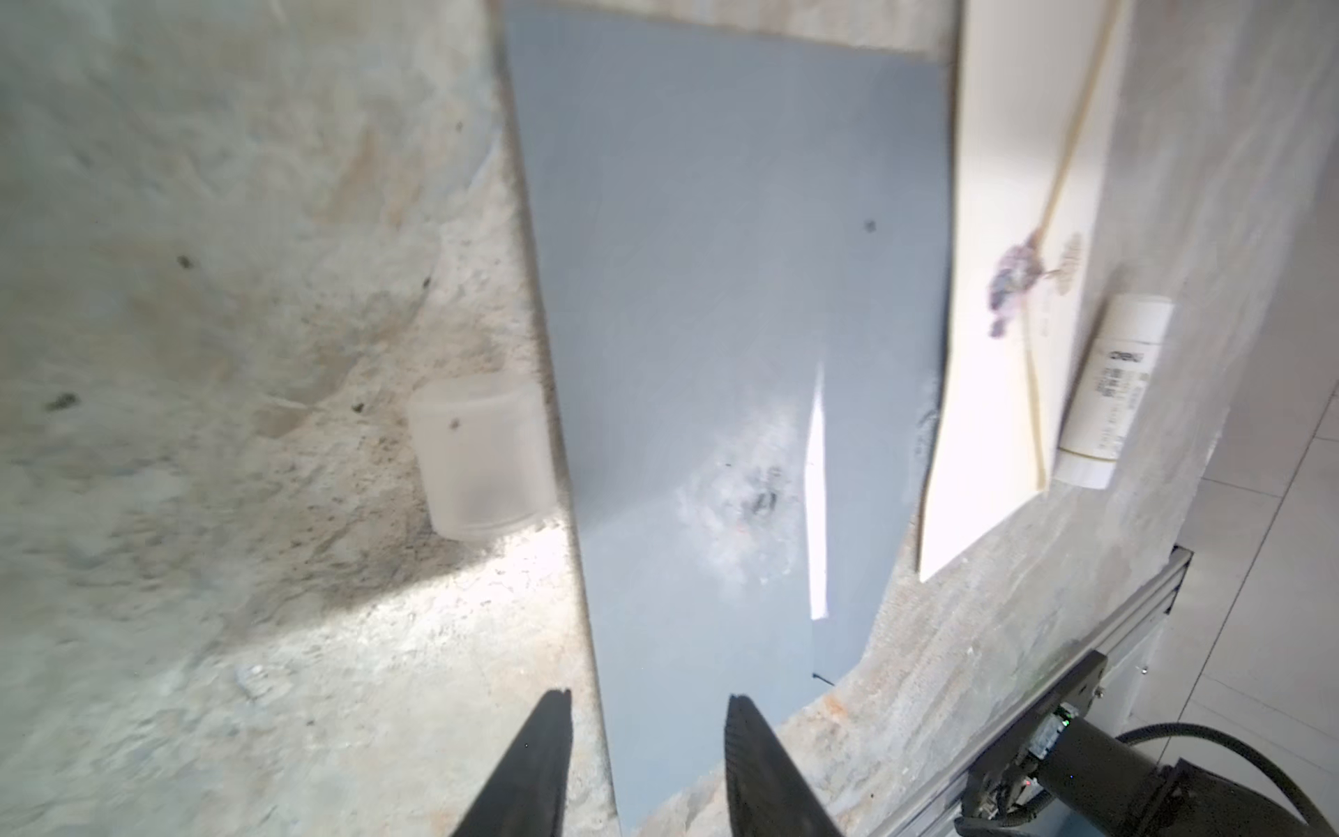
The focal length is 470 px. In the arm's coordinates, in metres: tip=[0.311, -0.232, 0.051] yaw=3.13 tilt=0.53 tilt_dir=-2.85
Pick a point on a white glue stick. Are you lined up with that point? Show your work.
White glue stick: at (1118, 370)
Spot straight below the gripper: (563, 595)
Error right in the image ≈ 0.294 m
Error up in the image ≈ 0.039 m
Image right, in the arm's axes = (cos(yaw), sin(yaw)) = (cos(3.13), sin(3.13)) = (-1.000, 0.012)
Image up, in the arm's axes = (-sin(yaw), cos(yaw)) = (-0.012, -1.000)
Move = error right × image right + error up × image up = 0.294 × (-1.000, 0.012) + 0.039 × (-0.012, -1.000) = (-0.294, -0.035) m
Goal = tip + move = (0.311, -0.232) + (-0.294, -0.035) = (0.017, -0.267) m
Distance to move = √((-0.294)² + (-0.035)²) = 0.296 m
Lined up (within 0.02 m)? 0.296 ≥ 0.02, so no
